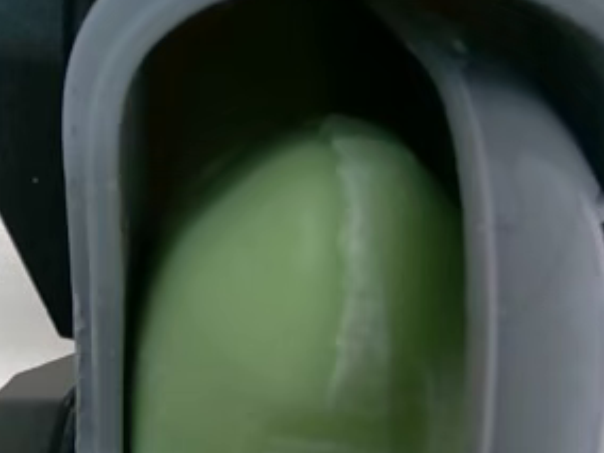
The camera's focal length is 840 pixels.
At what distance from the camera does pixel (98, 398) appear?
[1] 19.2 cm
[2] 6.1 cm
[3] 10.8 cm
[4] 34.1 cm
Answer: [2] 6.1 cm
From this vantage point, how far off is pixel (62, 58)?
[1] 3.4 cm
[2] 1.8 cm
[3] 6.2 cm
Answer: [3] 6.2 cm
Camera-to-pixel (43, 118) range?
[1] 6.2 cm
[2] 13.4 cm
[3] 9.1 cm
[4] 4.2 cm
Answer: [1] 6.2 cm
